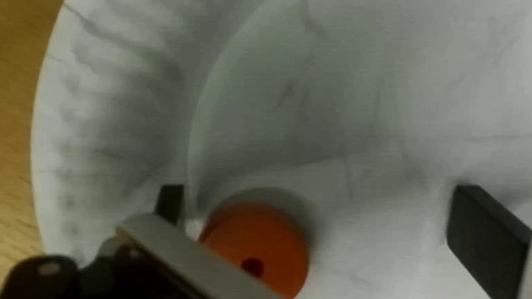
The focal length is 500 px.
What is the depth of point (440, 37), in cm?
15.2
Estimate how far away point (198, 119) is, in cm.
16.2
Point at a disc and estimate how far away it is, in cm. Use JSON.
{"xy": [260, 242], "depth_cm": 15.8}
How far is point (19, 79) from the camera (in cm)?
16.4
